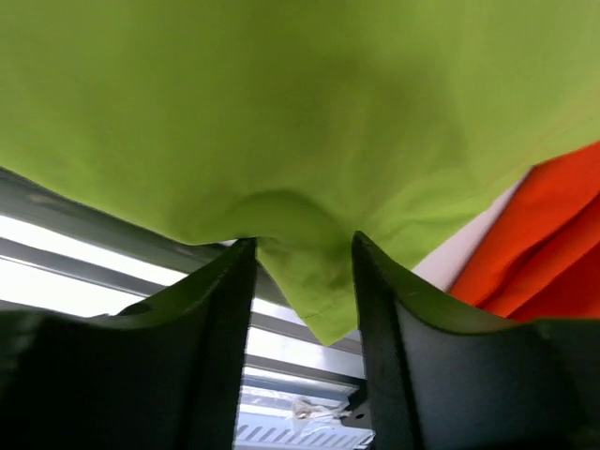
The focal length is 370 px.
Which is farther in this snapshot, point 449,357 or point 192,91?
point 192,91

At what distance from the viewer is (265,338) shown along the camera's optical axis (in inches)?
7.24

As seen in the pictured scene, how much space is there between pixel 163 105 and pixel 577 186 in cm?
17.6

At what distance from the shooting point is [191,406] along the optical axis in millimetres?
72

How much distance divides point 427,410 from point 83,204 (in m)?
0.12

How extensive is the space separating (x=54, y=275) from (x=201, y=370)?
0.09 m

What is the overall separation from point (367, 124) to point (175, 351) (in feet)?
0.31

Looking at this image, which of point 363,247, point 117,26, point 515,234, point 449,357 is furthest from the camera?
point 515,234

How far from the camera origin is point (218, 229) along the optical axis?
128mm

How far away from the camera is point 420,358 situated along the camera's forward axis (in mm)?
67

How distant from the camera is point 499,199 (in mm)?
171

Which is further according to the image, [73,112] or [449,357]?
[73,112]

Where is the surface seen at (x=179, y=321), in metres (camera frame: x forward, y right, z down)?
(0.066, -0.022, 0.017)

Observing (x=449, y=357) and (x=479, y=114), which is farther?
(x=479, y=114)

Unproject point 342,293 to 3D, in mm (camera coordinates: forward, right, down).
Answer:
(161, 17, 29)

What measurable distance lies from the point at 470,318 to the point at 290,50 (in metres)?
0.08

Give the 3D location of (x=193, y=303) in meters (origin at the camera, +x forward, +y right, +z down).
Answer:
(0.078, -0.023, 0.016)

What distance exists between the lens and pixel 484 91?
133 millimetres

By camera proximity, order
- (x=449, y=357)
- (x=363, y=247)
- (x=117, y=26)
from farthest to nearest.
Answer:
1. (x=363, y=247)
2. (x=117, y=26)
3. (x=449, y=357)

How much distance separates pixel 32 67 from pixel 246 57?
2.10 inches

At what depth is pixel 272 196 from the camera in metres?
0.13

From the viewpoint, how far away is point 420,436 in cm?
7.0

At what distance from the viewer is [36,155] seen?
0.10m
